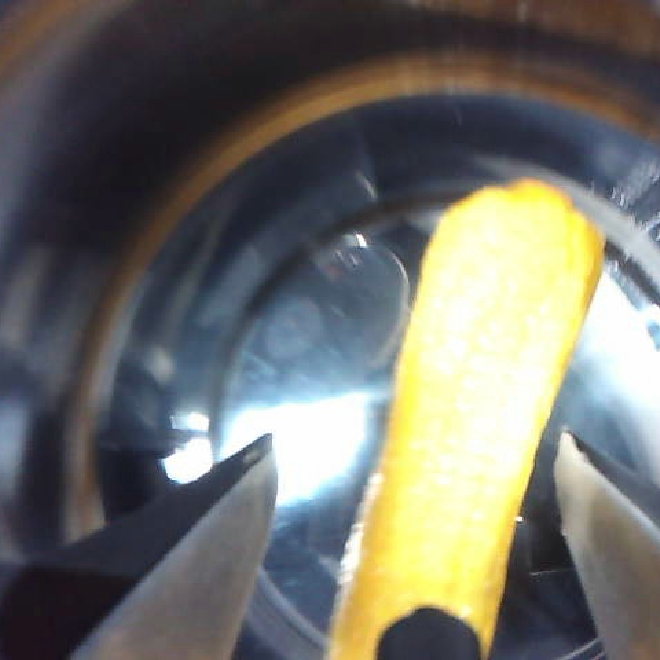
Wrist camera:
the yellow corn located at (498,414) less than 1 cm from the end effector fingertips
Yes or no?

No

